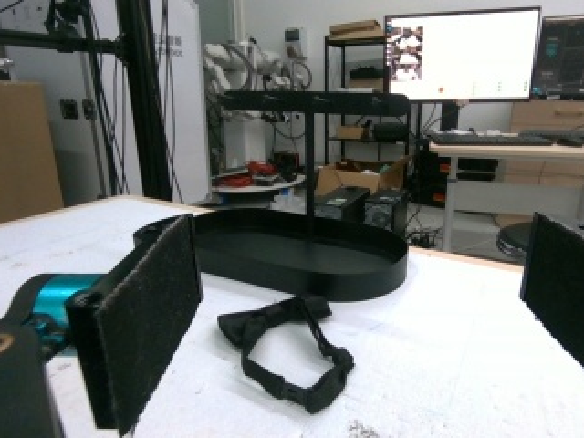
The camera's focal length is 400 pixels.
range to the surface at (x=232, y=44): 3.01 m
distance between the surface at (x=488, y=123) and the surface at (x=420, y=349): 2.91 m
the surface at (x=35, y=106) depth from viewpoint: 1.98 m
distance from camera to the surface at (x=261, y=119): 3.21 m
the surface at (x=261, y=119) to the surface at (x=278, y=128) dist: 0.56 m
